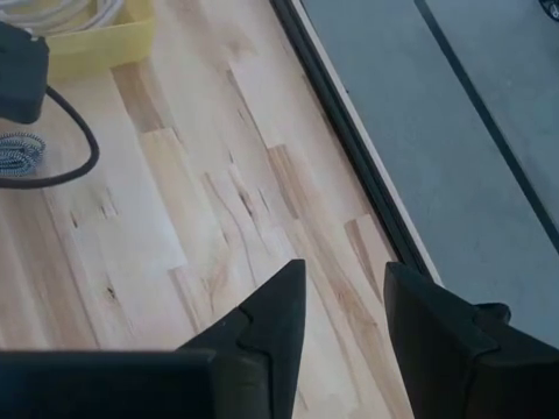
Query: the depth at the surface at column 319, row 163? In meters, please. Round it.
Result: 0.47 m.
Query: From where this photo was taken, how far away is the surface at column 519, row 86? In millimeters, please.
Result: Approximately 2003 mm.
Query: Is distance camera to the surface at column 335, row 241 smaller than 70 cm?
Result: Yes
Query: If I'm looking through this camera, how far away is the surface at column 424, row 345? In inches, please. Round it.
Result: Close to 3 in.
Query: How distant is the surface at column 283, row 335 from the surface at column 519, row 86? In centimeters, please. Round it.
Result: Close to 246 cm.
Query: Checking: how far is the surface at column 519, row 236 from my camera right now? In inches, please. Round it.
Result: The camera is 66 in from the surface at column 519, row 236.
